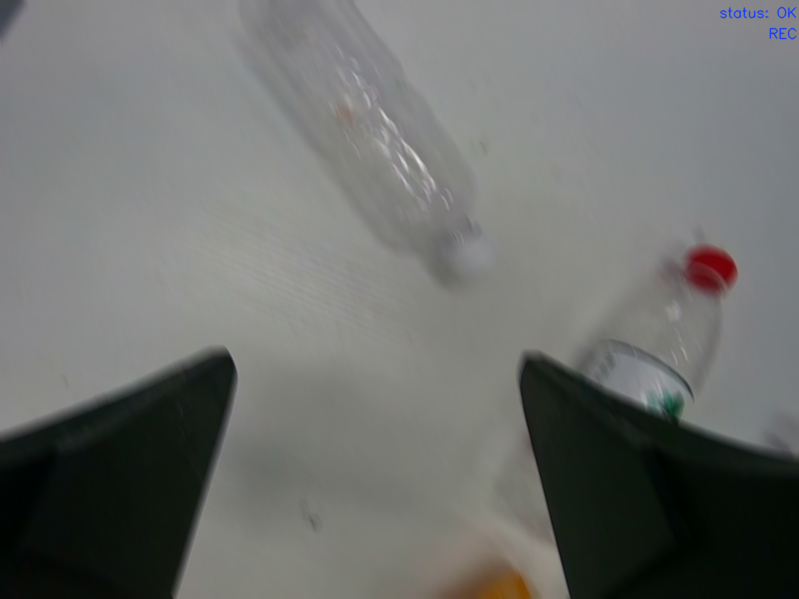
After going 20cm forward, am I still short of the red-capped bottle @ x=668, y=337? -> nope
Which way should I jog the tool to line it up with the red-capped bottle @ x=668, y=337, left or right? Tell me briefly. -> That's right.
